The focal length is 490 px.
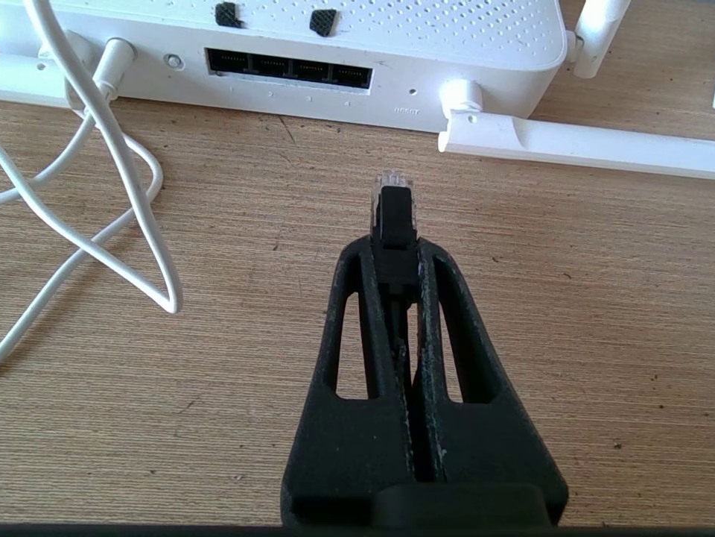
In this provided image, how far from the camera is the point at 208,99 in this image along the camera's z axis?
174 millimetres

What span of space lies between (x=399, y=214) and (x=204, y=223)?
2.73 inches

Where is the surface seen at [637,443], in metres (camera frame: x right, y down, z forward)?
(0.083, 0.052, 0.142)

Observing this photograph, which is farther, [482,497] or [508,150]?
[508,150]

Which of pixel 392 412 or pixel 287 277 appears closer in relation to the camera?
pixel 392 412

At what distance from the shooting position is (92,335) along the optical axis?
0.14 metres

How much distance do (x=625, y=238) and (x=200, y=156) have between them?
15.5cm

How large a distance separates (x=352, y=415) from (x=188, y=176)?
0.12 m

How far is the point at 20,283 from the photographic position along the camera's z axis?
139 millimetres

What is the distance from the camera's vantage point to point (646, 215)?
7.15 inches

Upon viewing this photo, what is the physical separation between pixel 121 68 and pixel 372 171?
0.287ft

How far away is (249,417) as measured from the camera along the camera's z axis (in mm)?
131

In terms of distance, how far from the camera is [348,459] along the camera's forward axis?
0.241 feet

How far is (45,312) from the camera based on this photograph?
0.14 metres

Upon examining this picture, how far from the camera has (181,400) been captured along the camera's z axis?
0.13 m

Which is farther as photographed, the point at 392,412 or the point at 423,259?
the point at 423,259

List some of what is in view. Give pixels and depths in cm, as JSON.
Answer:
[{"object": "router antenna", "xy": [619, 145], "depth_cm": 16.4}]

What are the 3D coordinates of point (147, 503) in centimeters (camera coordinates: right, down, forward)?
(-5.2, 5.9, 11.8)
